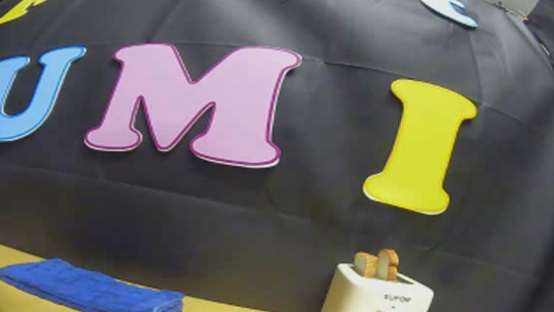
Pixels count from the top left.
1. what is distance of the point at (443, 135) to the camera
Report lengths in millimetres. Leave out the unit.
546
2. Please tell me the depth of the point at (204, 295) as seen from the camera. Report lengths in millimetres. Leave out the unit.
534
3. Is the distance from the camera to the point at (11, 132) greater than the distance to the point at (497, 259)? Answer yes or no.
Yes.
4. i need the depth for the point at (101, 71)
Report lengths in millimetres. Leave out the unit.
627
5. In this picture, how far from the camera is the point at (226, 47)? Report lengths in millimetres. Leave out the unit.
639
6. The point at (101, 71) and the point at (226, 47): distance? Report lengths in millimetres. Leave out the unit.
287
